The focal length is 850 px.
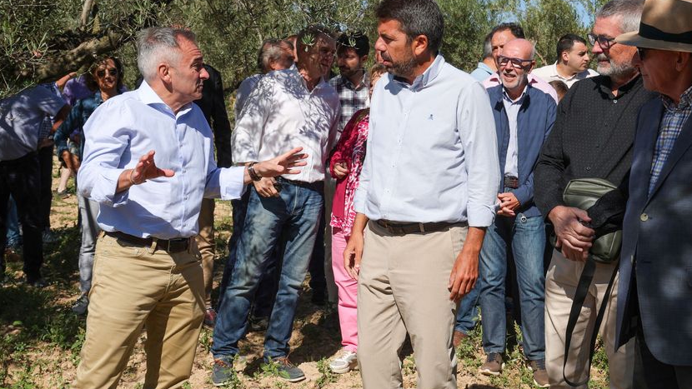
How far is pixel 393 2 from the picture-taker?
4.23 m

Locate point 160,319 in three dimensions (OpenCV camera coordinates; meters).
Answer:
(-0.97, 0.66, 4.50)

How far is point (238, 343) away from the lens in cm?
692

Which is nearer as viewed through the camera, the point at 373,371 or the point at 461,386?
the point at 373,371

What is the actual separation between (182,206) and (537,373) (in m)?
3.17

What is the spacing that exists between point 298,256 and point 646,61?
361 cm

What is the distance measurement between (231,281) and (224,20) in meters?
2.09

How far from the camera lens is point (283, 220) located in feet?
21.0

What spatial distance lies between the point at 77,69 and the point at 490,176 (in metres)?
3.90

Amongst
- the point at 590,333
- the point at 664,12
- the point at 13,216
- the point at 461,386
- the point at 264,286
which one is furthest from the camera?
the point at 13,216

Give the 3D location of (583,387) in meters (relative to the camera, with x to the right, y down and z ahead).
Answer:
(1.24, 1.01, 4.31)

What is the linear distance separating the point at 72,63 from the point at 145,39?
2333 mm

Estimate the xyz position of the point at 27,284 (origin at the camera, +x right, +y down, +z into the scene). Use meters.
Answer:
(-3.32, 0.94, 9.03)

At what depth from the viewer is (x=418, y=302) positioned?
4.20 m

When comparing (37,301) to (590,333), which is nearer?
(590,333)

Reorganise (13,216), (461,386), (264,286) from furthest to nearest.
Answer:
(13,216), (264,286), (461,386)

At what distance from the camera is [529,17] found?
2659cm

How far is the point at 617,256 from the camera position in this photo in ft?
12.7

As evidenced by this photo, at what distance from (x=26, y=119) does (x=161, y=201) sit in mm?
5097

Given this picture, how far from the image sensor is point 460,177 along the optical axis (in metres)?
4.25

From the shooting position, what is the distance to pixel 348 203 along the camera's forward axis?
21.7 feet

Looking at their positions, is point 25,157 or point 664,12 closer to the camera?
point 664,12

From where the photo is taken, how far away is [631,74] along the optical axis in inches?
168
